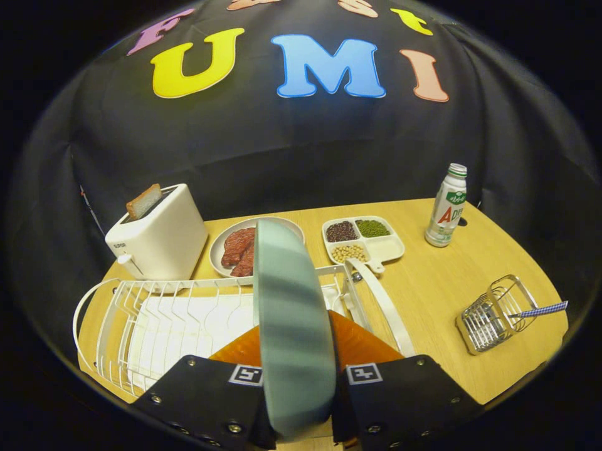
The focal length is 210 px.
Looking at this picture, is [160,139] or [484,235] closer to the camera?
[484,235]

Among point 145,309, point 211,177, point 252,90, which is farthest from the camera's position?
point 211,177

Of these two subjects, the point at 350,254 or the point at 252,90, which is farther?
the point at 252,90

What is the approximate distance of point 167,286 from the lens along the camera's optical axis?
0.281 meters

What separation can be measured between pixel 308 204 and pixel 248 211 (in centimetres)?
19.7

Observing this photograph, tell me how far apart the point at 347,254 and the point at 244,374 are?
1.092 ft

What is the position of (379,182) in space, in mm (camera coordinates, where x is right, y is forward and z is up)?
(270, 667, 174)

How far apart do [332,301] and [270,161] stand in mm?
475

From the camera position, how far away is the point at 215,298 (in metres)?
0.302

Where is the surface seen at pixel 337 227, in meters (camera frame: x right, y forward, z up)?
(0.081, 0.450, -0.005)

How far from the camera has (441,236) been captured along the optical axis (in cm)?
35.1

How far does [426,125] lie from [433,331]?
2.452 feet

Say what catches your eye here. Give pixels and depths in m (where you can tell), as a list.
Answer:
- spoon (543, 310)
- toaster (159, 241): 0.276 m
- divided tray (360, 241): 0.391 m
- basket (492, 319)
- plate (291, 325)
- bottle (447, 207): 0.314 m

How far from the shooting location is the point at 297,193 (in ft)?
2.126

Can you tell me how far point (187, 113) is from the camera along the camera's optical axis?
0.443 metres

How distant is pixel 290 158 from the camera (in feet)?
1.913

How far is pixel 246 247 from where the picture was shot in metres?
0.406

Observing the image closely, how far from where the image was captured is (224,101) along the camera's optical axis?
454 millimetres
